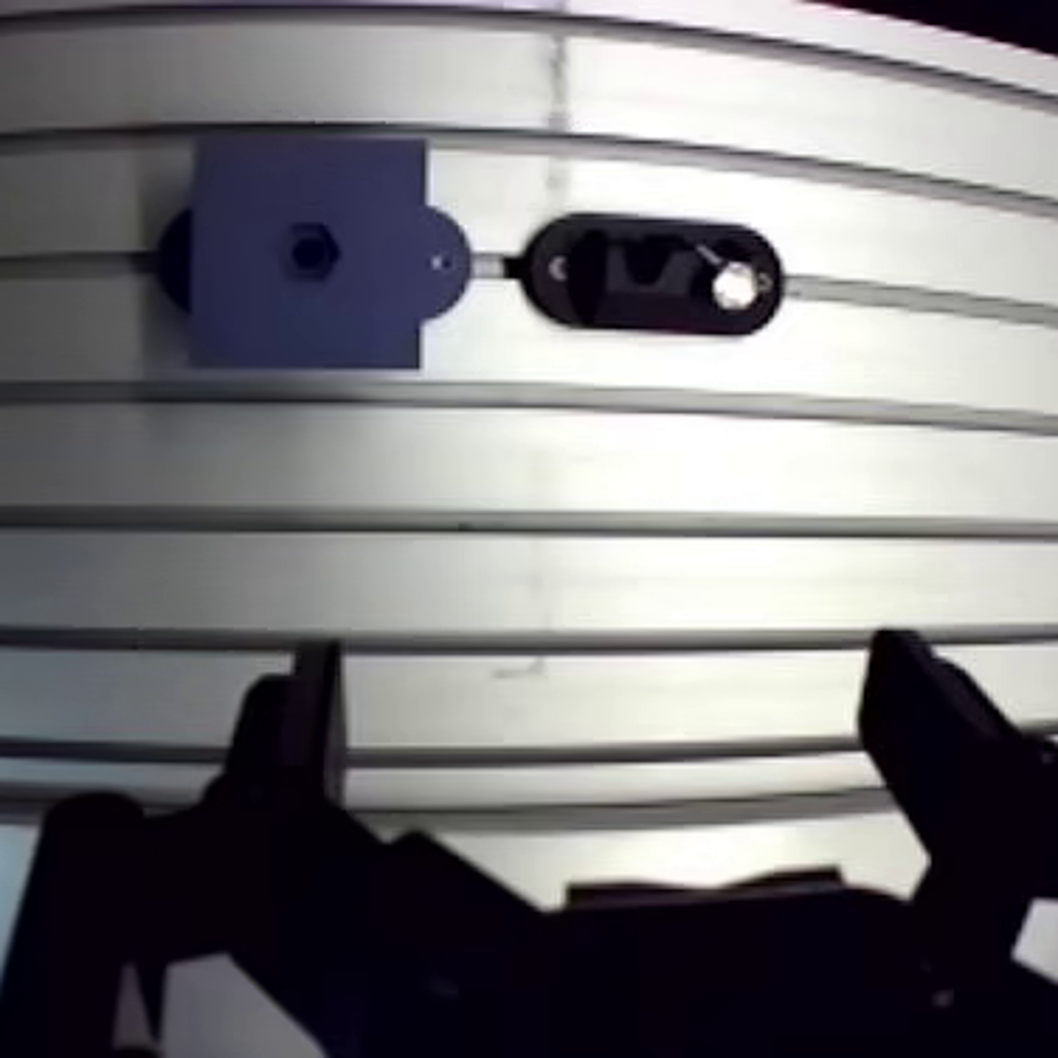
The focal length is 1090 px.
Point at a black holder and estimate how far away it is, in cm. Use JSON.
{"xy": [651, 277], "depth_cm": 37.5}
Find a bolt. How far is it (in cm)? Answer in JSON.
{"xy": [735, 279], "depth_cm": 36.0}
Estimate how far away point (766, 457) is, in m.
0.429
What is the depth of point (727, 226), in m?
0.399
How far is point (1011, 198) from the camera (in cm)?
41.9
